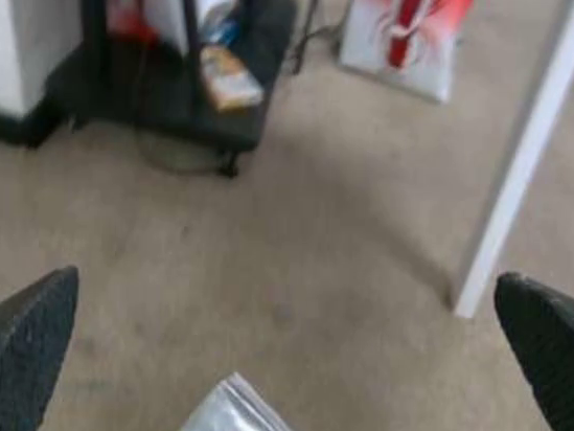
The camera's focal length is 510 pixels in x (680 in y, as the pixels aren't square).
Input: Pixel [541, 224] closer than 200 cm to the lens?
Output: yes
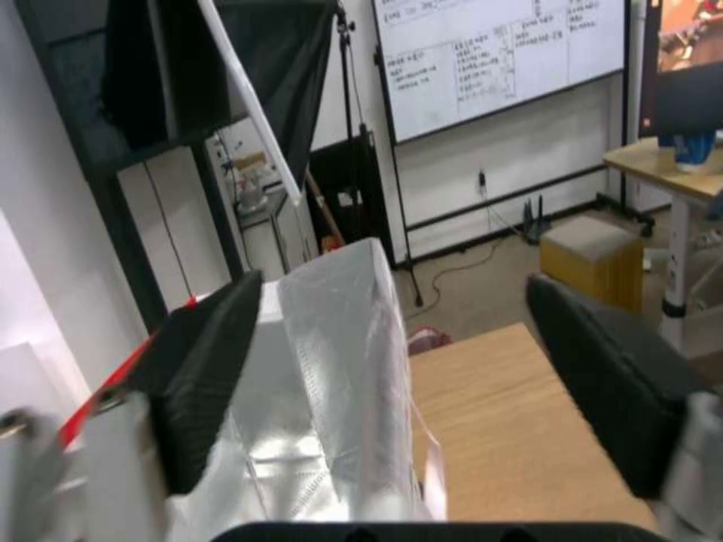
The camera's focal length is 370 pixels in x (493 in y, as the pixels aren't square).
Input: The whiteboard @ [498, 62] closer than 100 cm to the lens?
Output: no
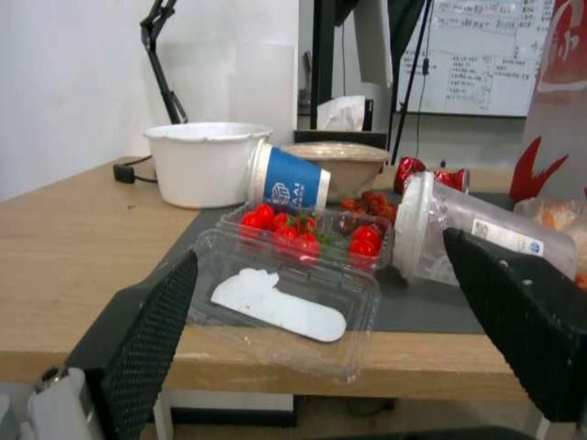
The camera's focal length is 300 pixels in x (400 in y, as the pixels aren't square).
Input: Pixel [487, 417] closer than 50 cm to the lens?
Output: no
